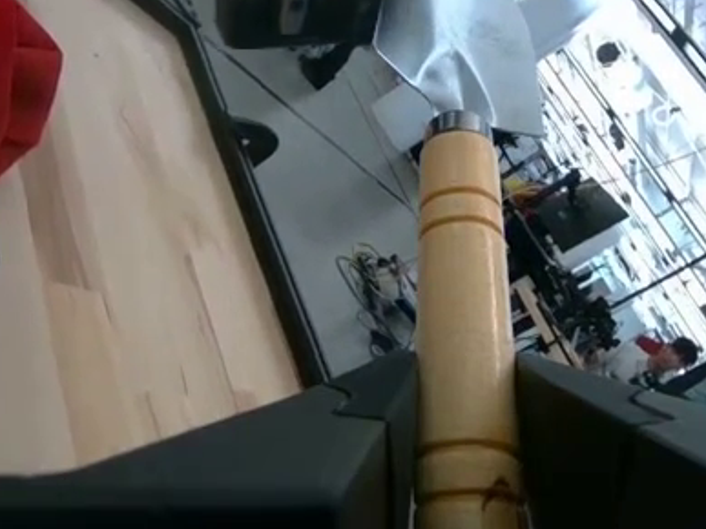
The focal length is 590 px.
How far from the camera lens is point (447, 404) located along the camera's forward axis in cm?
8.9

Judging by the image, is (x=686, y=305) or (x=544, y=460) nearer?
(x=544, y=460)

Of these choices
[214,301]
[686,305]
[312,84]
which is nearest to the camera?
[214,301]

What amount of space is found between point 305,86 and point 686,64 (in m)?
2.820

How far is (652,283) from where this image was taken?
382.7 cm

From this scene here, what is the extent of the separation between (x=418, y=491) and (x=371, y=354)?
3.046 m

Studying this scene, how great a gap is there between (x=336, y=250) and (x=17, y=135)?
3156mm

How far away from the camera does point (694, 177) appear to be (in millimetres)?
3880

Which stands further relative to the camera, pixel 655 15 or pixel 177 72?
pixel 655 15

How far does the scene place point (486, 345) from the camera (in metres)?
0.095

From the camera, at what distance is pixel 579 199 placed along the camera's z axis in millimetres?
3230

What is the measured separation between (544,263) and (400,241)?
1.735 meters

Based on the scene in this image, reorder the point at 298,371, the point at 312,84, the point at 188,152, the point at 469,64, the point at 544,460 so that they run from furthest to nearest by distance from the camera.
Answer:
the point at 312,84, the point at 188,152, the point at 298,371, the point at 469,64, the point at 544,460

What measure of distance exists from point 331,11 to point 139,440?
0.758 ft

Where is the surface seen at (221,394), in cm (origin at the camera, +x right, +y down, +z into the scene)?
(-8.5, 8.6, 39.7)

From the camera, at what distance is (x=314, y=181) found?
3.832 m

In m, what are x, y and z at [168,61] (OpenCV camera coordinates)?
(-0.185, -0.205, 0.626)

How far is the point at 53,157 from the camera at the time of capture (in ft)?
1.268

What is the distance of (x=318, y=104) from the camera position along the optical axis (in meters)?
4.797

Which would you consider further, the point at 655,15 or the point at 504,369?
the point at 655,15

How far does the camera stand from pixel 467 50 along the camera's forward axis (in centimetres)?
14.1

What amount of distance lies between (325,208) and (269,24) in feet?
11.458

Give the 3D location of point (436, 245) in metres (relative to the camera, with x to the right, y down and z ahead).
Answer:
(0.016, -0.004, 0.110)
